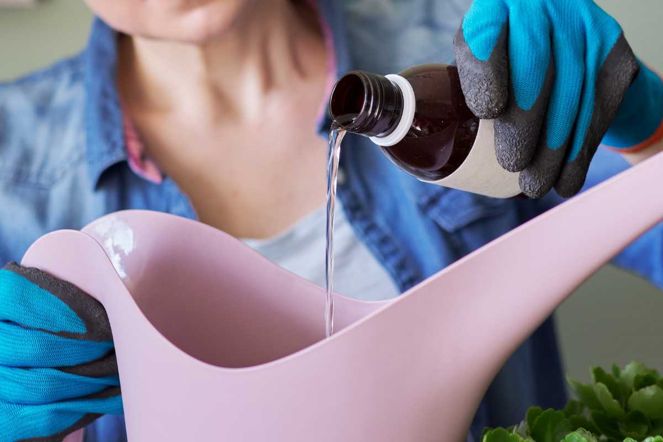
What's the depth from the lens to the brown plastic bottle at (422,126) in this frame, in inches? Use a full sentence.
The brown plastic bottle at (422,126) lies at roughly 21.4 inches from the camera.

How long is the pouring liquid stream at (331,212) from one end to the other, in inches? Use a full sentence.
Taking its longest dimension, the pouring liquid stream at (331,212) measures about 4.5 inches.

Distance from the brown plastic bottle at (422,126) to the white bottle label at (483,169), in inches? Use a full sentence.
Going straight from the white bottle label at (483,169) to the brown plastic bottle at (422,126) covers 1.5 inches.

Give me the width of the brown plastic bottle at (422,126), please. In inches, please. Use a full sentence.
The brown plastic bottle at (422,126) has a width of 2.3 inches.

